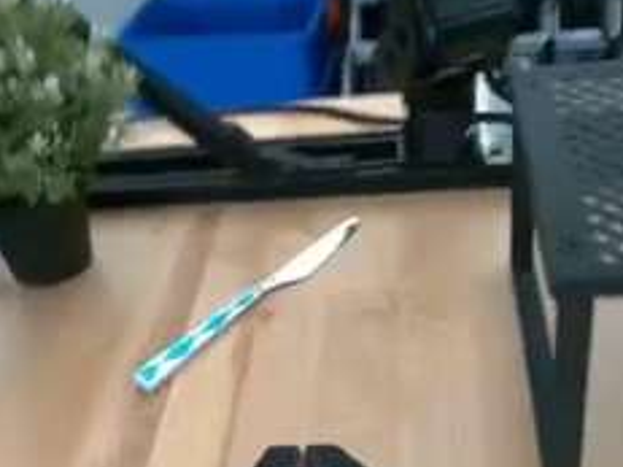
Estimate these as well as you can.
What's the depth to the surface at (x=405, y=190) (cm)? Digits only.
71.4

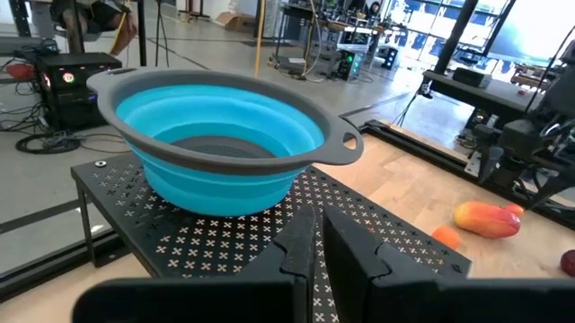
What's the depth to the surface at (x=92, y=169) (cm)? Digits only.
27.1

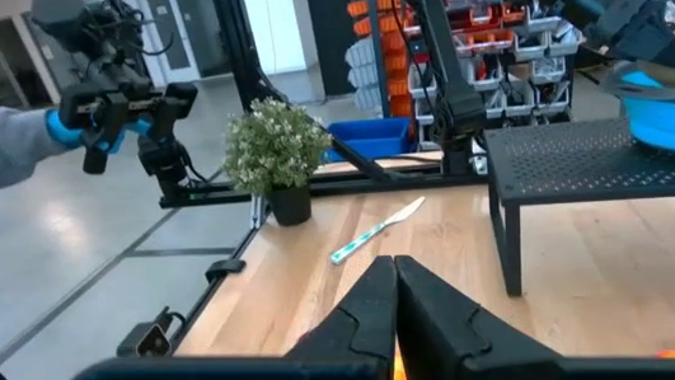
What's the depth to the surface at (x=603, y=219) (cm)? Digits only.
58.2

